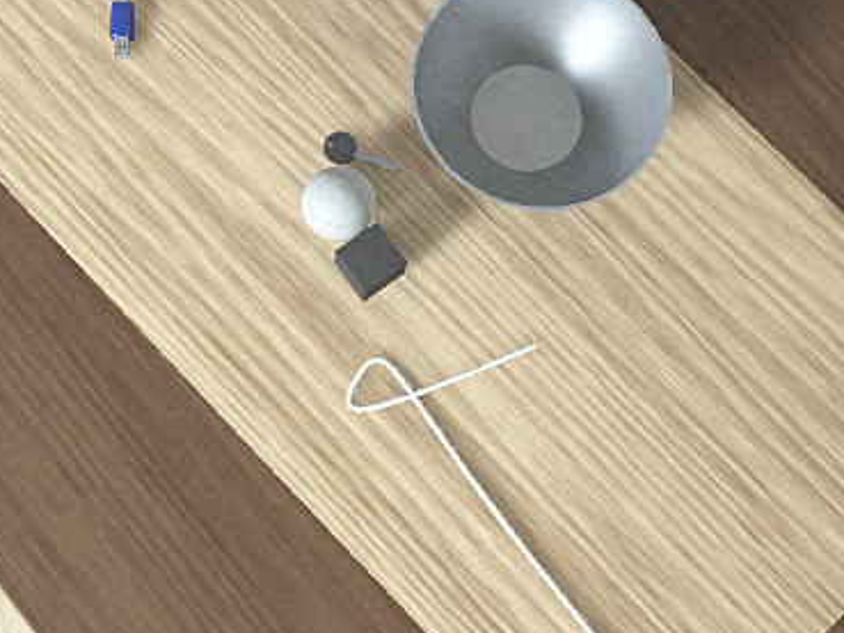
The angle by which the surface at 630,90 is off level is 56°.
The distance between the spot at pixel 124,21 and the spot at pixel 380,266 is 0.22m.
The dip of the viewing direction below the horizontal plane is 78°.
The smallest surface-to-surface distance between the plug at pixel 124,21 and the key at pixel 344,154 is 0.13m.
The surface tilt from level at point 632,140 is 58°.
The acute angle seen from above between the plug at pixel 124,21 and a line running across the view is 89°.
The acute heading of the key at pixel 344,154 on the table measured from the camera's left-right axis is 13°.
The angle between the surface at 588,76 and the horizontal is 51°.
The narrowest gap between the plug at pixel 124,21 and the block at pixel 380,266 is 0.17m.
